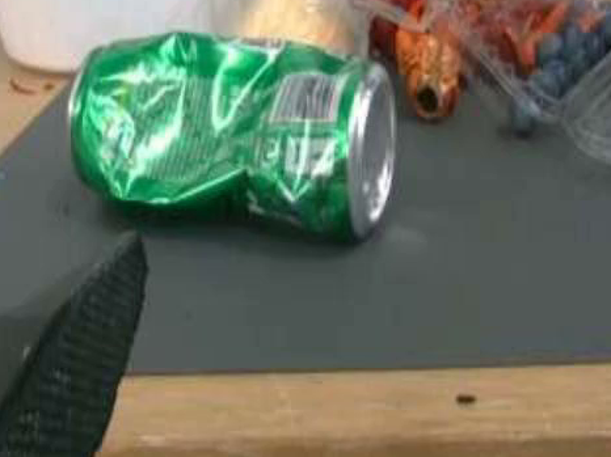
Work out how long the can at 236,131 is. Use millimetres. Tell me briefly.
=> Roughly 145 millimetres.
Checking: how far is the can at 236,131 from my camera right now, in millimetres? Tell me briefly.
=> Estimated at 276 millimetres.
